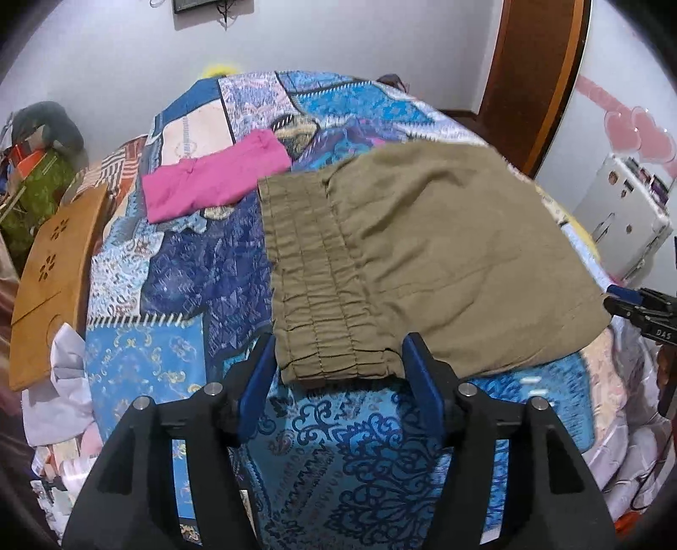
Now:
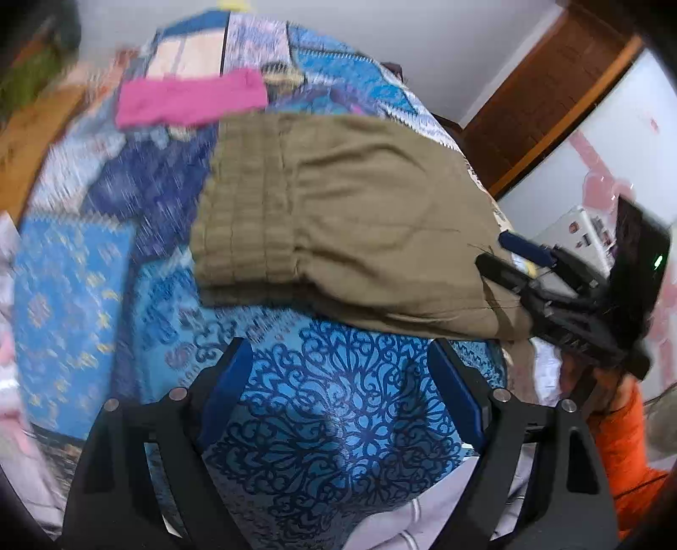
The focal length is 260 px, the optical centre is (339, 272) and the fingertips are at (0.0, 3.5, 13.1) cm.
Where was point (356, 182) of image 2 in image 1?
[420, 230]
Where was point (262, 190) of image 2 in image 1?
[331, 275]
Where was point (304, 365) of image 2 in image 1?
[401, 428]
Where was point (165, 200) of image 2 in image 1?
[224, 289]
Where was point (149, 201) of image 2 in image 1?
[208, 292]
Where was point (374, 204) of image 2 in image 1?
[442, 253]
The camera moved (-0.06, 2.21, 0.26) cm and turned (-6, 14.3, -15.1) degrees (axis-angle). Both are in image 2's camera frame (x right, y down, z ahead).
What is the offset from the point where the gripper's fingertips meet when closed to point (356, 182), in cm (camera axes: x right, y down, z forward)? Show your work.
Same point in image 1: (420, 230)
Lens distortion: too large to triangulate
Depth ≈ 16.8 cm
Right of the camera ≈ 1.2 cm
Down from the camera ≈ -6.1 cm
From the fingertips = (right, down, depth) - fingertips = (1.2, -6.1, 16.8) - (0.0, 3.5, 13.1) = (1.2, -9.6, 3.7) cm
Is that point where the fingertips would close? no
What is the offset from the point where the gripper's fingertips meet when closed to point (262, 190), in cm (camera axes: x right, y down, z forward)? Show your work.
Same point in image 1: (331, 275)
Lens distortion: too large to triangulate
Depth ≈ 14.0 cm
Right of the camera ≈ -4.4 cm
Down from the camera ≈ -4.7 cm
From the fingertips = (right, down, depth) - fingertips = (-4.4, -4.7, 14.0) - (0.0, 3.5, 13.1) = (-4.4, -8.2, 0.9) cm
Is that point where the fingertips would close? no
